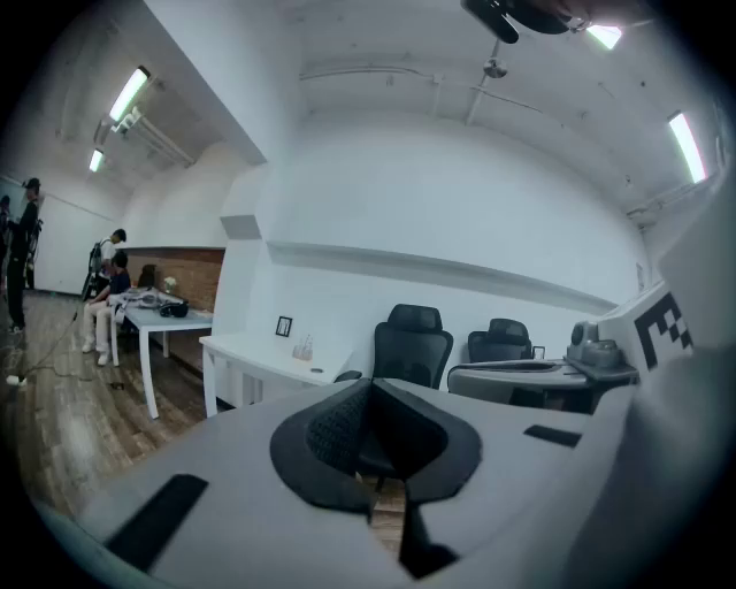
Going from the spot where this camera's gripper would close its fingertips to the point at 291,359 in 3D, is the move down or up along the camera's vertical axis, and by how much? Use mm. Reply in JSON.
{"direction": "down", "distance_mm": 291}

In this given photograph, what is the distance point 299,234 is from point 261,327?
2.712 ft

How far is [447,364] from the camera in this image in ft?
3.877

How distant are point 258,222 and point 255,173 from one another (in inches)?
18.98

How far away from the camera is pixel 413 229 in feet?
3.749

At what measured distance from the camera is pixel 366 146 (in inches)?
49.10

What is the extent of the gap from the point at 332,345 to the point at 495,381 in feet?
4.153

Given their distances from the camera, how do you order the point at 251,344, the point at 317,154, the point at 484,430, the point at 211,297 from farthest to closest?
the point at 211,297, the point at 317,154, the point at 251,344, the point at 484,430

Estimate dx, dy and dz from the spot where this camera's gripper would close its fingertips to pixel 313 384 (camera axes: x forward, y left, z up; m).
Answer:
(0.556, 0.246, -0.330)

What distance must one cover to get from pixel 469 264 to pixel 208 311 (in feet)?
7.865

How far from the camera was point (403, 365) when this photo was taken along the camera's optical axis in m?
1.072

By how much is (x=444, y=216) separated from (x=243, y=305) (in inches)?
64.43

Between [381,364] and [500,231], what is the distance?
131.6 centimetres

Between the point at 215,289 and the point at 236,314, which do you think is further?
the point at 215,289

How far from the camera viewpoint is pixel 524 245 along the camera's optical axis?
42.19 inches

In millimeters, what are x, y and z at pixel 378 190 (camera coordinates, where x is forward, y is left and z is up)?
(1191, -69, 781)

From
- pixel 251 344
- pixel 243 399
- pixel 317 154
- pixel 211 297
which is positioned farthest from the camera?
pixel 211 297

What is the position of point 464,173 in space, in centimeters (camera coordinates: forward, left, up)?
(116.0, -77.8, 100.1)

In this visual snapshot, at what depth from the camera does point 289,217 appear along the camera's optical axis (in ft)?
4.035

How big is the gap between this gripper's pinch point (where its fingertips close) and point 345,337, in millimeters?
1200

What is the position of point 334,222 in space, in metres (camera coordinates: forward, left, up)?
(1.193, 0.259, 0.520)

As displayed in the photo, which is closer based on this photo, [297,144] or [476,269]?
[476,269]

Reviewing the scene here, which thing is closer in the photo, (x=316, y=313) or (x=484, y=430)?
(x=484, y=430)

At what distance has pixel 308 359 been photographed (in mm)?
868

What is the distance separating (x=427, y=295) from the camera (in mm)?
1253

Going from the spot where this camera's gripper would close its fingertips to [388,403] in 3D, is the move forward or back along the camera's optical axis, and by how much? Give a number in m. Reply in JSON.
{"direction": "back", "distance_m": 0.022}

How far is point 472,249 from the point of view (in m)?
1.102
